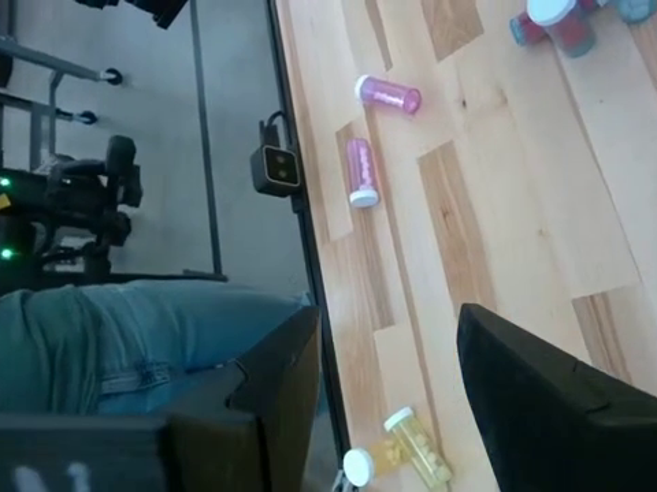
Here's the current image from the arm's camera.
Input: Compared with the surface at <579, 428>, is the surface at <196, 178> closer to the camera?
Output: no
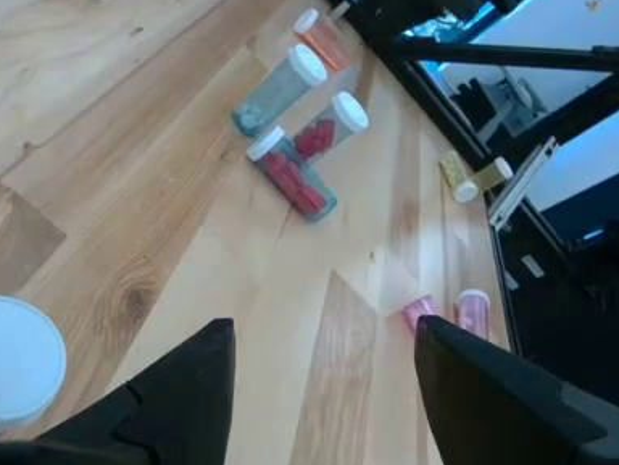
Input: Compared with the surface at <585, 75>, is the surface at <379, 304> closer to the camera?
Output: yes
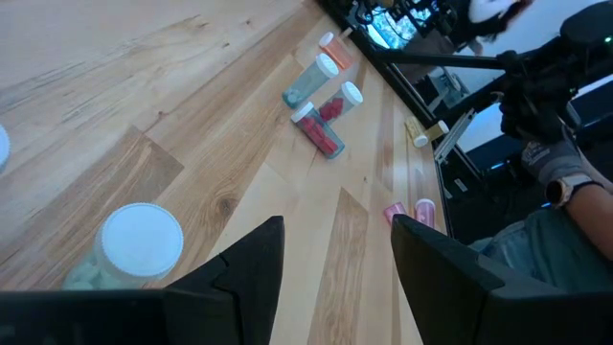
Input: Compared with the surface at <196, 149>, is the surface at <560, 108> closer to the camera?
Output: no
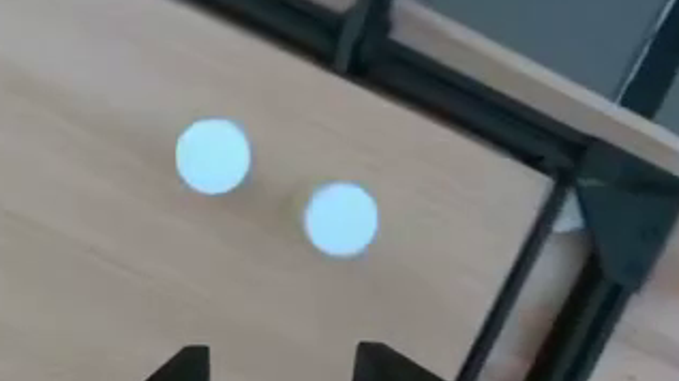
Input: Compared with the surface at <596, 161>, is the surface at <116, 364> closer to the camera?
Output: yes
